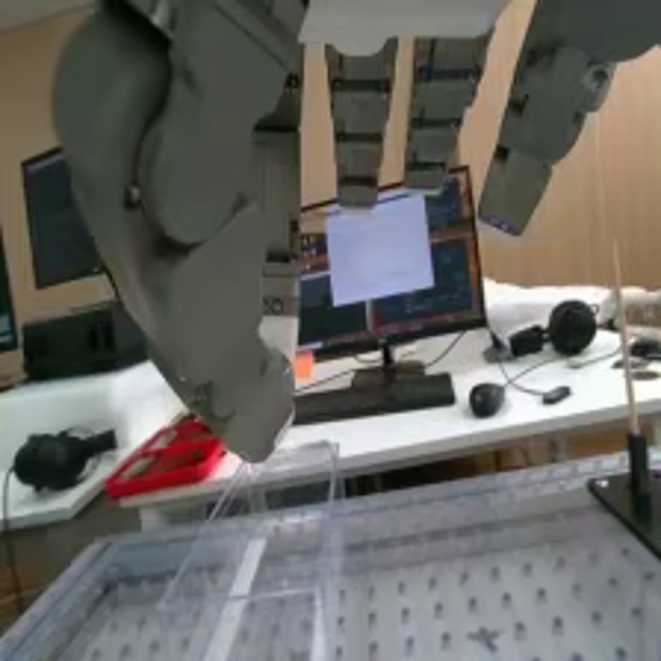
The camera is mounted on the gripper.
Measure how far point (51, 520) and point (396, 320) are from each other.
Options: 0.368 m | 0.551 m | 0.826 m | 0.246 m
-> 0.826 m
For this image, determine the depth of point (51, 520).
Options: 0.776 m | 1.389 m | 0.242 m | 0.433 m
-> 0.776 m
Tell me the distance from the viewpoint to the black keyboard at (376, 399).
Options: 1.698 m | 0.917 m
-> 0.917 m
Depth to the monitor at (450, 281), please.
Options: 1.042 m | 0.491 m
-> 1.042 m
Between the black keyboard at (376, 399) and the monitor at (450, 281), how far is it?
Options: 0.627 m | 0.320 m | 1.231 m
-> 0.320 m
Is point (219, 576) farther from the camera than point (101, 361), or is it the other way around?
Options: point (101, 361) | point (219, 576)
-> point (101, 361)
Is point (550, 417) or point (4, 196) the nearer one?
Options: point (550, 417) | point (4, 196)
-> point (550, 417)
